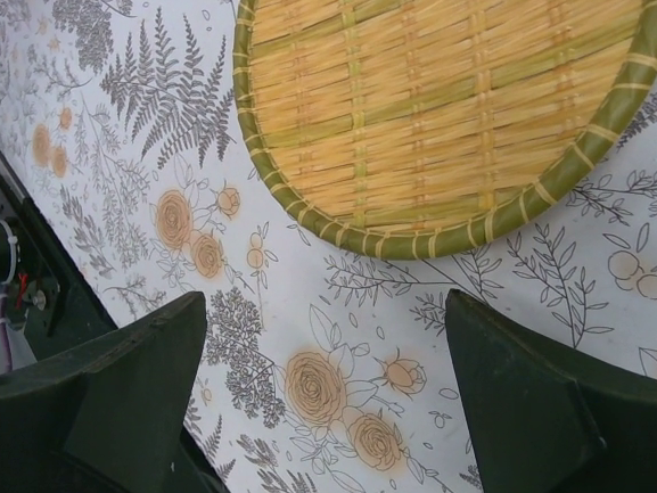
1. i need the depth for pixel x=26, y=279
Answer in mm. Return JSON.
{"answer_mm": 440}
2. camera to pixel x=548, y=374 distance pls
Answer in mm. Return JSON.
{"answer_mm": 80}
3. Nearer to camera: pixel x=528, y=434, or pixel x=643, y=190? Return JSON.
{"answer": "pixel x=528, y=434"}
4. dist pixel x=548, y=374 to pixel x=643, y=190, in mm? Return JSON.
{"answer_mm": 100}
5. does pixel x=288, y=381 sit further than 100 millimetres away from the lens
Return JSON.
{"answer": true}
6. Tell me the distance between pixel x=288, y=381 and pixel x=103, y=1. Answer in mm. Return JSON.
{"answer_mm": 313}
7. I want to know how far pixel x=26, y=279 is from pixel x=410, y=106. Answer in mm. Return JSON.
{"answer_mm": 431}
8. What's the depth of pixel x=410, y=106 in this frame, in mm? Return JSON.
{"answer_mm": 181}
